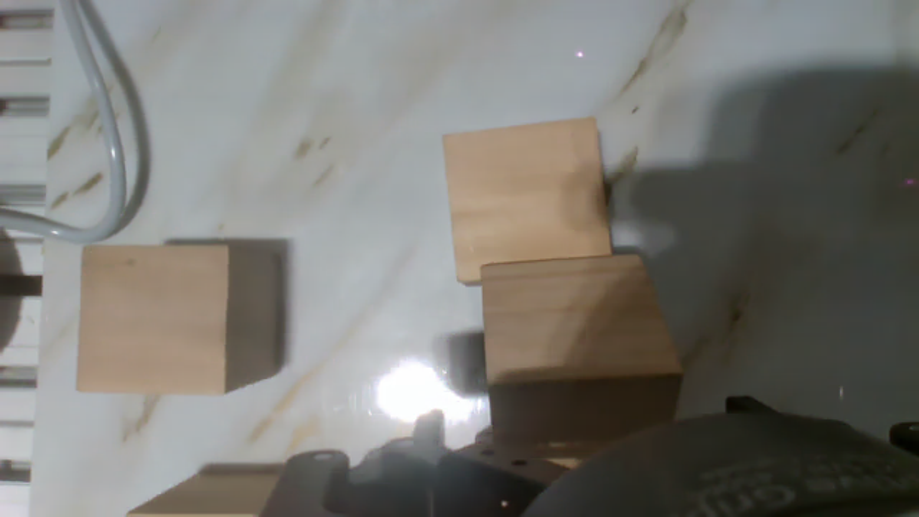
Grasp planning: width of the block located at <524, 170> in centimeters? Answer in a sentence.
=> Measured across, the block located at <524, 170> comes to 5.8cm.
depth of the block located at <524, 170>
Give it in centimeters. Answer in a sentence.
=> The distance between the lens and the block located at <524, 170> is 25.0cm.
